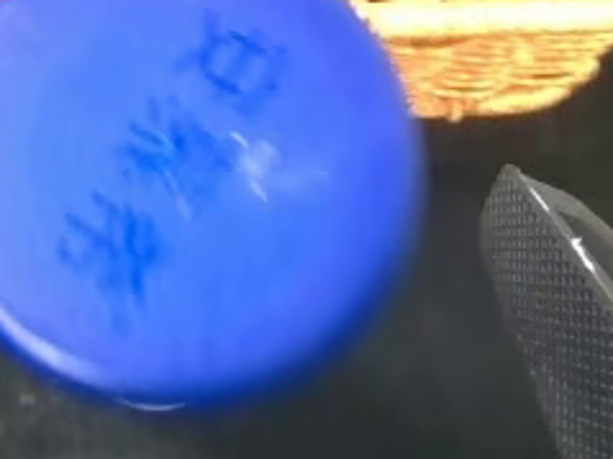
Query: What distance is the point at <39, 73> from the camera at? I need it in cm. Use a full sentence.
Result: The point at <39, 73> appears at a camera distance of 8.3 centimeters.
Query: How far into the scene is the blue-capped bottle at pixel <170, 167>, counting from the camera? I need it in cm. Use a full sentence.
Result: From where the picture was taken, the blue-capped bottle at pixel <170, 167> is about 8.3 centimeters away.
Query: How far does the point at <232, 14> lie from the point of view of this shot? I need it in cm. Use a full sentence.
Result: The distance from the camera to the point at <232, 14> is 8.9 centimeters.
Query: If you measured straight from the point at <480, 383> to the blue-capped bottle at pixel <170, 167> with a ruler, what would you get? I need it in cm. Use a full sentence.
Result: The real-world distance between the point at <480, 383> and the blue-capped bottle at pixel <170, 167> is approximately 19.2 centimeters.
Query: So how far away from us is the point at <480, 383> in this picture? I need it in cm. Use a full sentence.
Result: From the viewpoint of this photo, the point at <480, 383> is 25.7 centimeters away.
